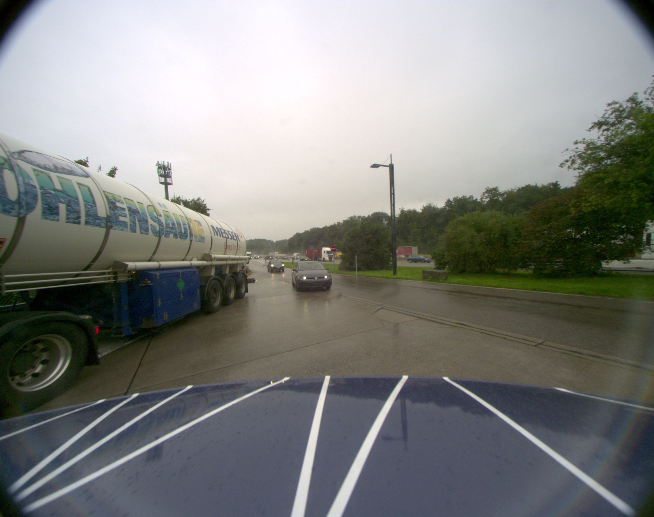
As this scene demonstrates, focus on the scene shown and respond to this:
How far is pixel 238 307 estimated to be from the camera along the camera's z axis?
27.4 ft

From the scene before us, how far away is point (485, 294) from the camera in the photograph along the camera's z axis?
890 centimetres

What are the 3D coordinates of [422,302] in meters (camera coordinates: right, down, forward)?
(3.29, 1.43, 8.00)

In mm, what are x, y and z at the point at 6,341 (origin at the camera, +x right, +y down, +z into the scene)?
(-3397, 844, 2427)

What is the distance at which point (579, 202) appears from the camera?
10686 mm

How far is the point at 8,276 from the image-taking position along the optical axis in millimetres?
2691

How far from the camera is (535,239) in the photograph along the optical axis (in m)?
11.7

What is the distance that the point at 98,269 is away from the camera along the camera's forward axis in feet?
12.3

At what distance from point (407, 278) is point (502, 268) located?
5.49 metres

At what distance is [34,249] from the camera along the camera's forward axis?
9.20ft

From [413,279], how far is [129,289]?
13864 millimetres

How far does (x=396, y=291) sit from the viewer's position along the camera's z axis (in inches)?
415

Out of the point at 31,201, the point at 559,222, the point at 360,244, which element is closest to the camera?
the point at 31,201

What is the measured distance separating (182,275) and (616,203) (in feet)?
44.0

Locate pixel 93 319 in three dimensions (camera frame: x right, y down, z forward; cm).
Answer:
(-447, 111, 438)

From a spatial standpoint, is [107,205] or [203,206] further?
[203,206]

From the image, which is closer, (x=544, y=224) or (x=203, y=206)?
(x=544, y=224)

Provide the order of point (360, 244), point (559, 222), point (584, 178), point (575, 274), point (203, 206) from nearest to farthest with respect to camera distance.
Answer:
1. point (584, 178)
2. point (575, 274)
3. point (559, 222)
4. point (360, 244)
5. point (203, 206)

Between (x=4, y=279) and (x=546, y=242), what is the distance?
1630cm

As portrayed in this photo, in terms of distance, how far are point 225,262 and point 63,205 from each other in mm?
5140

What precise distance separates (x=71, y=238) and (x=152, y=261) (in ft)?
5.69

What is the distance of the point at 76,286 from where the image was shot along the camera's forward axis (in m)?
3.71

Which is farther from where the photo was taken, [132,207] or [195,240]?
[195,240]
